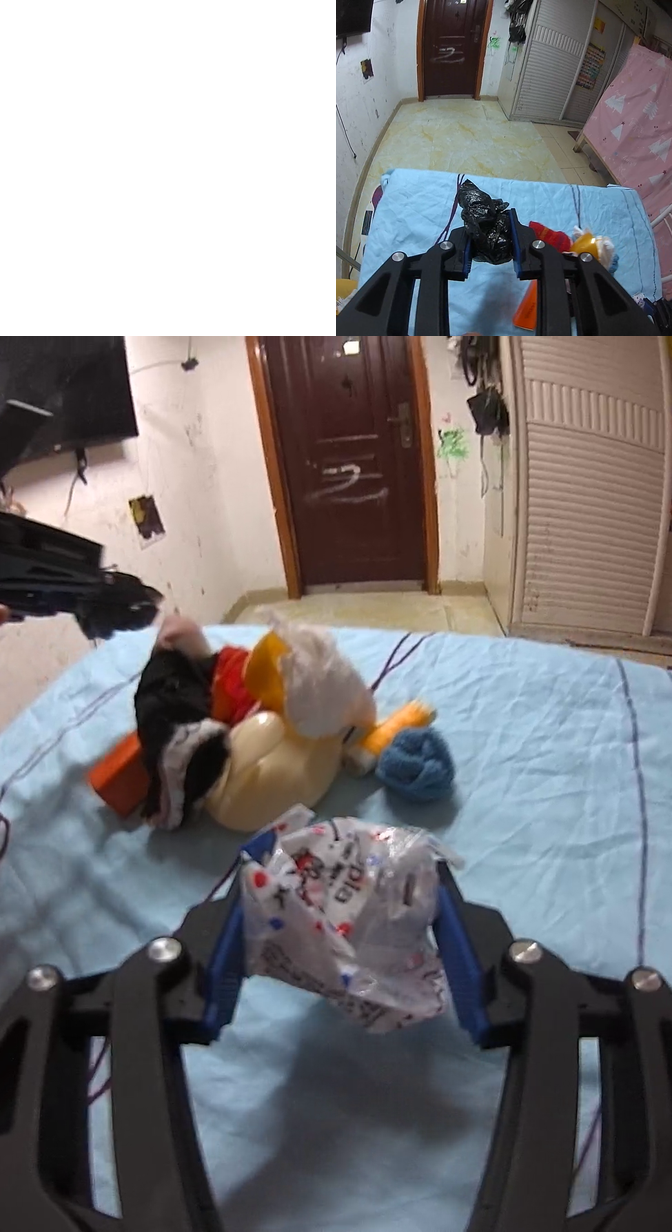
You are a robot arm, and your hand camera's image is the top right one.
As for the blue-sheeted bench at pixel (x=414, y=206) and pixel (x=471, y=127), the farther away is pixel (x=471, y=127).
A string stretched from the crumpled black bag at pixel (x=489, y=225) to pixel (x=592, y=87) would measure 2.44 meters.
The estimated depth of the crumpled black bag at pixel (x=489, y=225) from the camera is 0.09 meters.
Pixel (x=485, y=82) has a depth from the camera of 2.06 meters.
